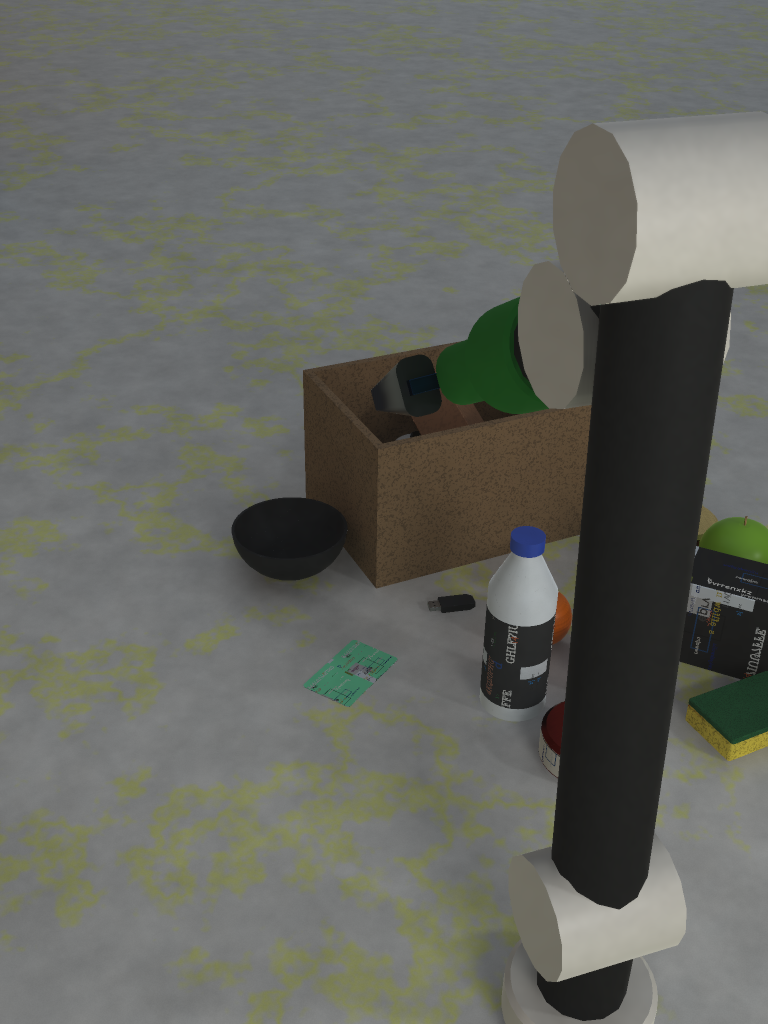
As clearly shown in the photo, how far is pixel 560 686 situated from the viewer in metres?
1.104

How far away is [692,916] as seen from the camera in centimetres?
88.0

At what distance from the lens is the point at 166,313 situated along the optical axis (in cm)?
186.5

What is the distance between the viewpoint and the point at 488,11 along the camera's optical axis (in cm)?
444.8

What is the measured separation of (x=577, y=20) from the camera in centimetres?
430.5

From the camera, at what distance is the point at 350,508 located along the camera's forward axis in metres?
1.253

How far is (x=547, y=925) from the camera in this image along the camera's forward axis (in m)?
0.715

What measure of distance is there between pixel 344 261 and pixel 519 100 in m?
1.369

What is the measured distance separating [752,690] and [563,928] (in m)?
0.439

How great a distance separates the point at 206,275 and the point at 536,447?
0.973 metres

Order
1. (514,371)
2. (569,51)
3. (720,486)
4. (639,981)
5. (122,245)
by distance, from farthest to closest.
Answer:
(569,51), (122,245), (720,486), (639,981), (514,371)

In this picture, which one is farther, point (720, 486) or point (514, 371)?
point (720, 486)

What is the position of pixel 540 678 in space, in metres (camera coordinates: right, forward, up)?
(0.141, 1.043, -0.151)

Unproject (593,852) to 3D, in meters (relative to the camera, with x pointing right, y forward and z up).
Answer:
(0.125, 0.689, -0.203)

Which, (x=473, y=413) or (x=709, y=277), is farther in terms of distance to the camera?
(x=473, y=413)

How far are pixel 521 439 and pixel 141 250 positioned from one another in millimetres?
1146

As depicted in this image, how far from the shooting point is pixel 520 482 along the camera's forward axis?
1.249 metres
